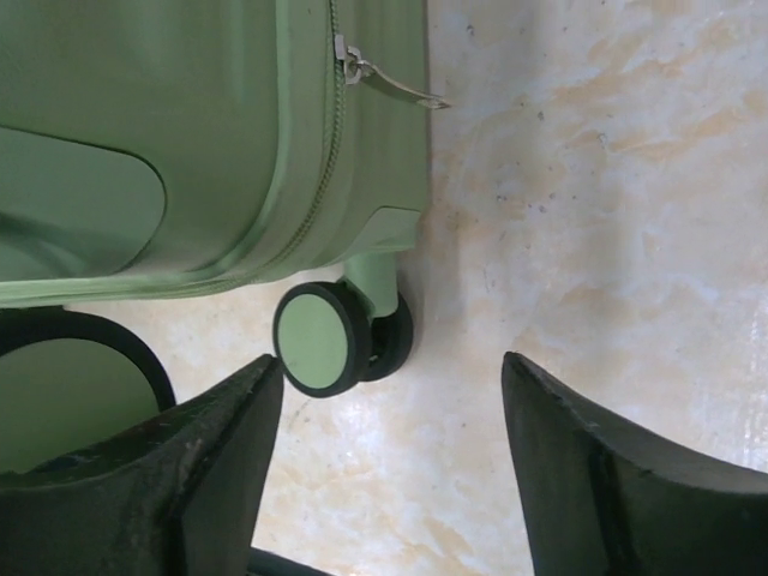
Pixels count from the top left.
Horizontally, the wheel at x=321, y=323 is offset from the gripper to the left.
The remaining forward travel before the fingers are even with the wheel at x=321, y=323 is 6 cm.
